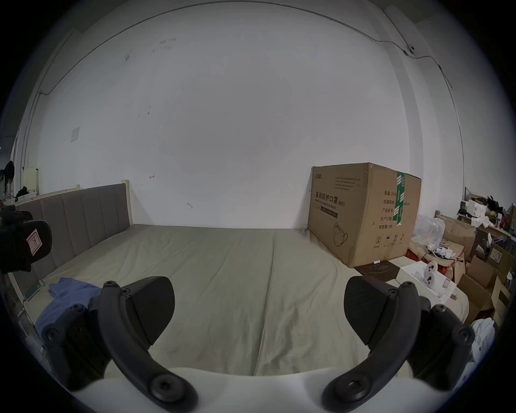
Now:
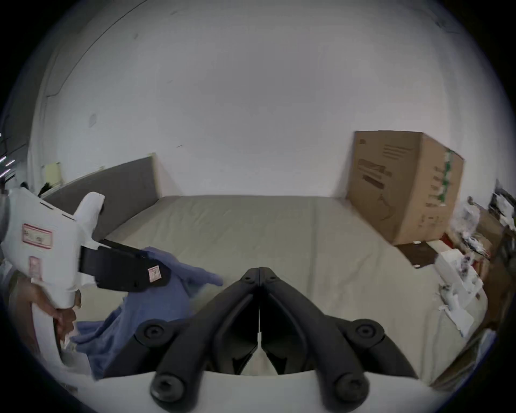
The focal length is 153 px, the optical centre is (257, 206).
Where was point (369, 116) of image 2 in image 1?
[328, 152]
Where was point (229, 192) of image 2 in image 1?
[196, 224]
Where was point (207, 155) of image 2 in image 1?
[177, 188]
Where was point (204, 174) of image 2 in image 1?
[172, 206]
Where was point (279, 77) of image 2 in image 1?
[246, 118]
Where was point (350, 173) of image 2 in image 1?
[310, 205]
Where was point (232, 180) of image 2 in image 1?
[199, 213]
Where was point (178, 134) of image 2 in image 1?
[152, 164]
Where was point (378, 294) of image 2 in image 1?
[332, 311]
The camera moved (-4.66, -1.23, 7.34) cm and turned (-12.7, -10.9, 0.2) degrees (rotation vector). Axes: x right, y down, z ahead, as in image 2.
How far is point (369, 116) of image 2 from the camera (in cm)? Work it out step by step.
In image 1: (328, 152)
Lens distortion: too large to triangulate
Depth ≈ 75.7 cm
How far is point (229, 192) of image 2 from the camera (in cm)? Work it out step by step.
In image 1: (196, 224)
Lens distortion: small
With the camera's turn undone = (196, 224) rotated by (12.7, 10.9, -0.2) degrees = (228, 190)
Disparity in y = 190 − 192 = -2 px, too small to triangulate
Depth ≈ 109.9 cm
